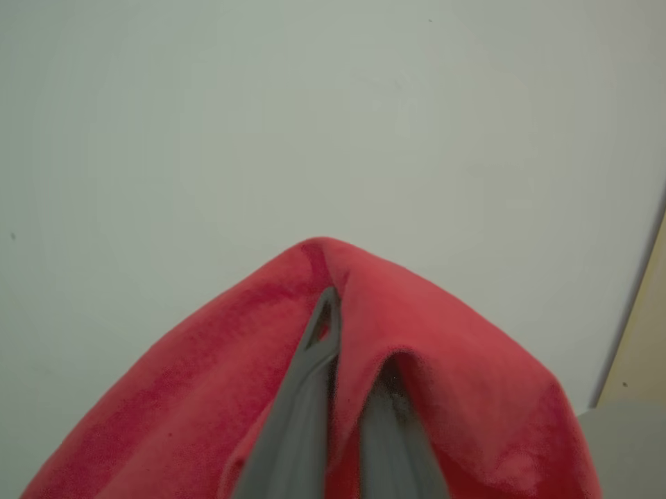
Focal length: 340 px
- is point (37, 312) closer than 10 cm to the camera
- No
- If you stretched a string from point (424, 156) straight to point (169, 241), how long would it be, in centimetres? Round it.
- About 37 cm
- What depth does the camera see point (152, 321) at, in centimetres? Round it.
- About 40 cm
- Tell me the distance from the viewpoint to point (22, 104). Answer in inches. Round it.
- About 13 in
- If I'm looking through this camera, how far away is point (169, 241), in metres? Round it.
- About 0.39 m
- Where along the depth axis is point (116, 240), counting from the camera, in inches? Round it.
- About 15 in
